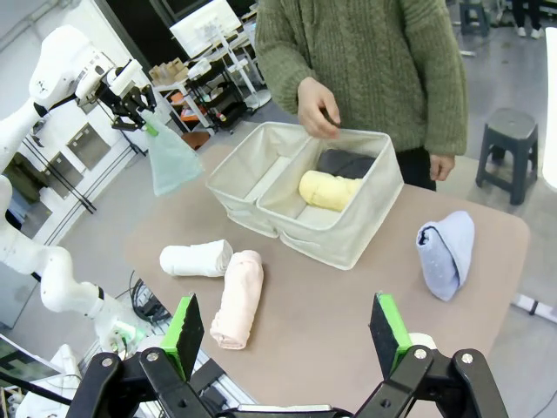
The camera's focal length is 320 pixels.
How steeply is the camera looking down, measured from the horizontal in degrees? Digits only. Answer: 41
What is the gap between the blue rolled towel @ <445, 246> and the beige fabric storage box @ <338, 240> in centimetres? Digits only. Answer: 14.7
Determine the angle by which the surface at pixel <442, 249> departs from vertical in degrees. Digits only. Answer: 13
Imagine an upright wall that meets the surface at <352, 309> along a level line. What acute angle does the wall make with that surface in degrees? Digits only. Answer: 90
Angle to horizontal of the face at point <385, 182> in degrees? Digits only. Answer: 89
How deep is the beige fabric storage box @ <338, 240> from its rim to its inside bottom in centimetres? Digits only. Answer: 13.9
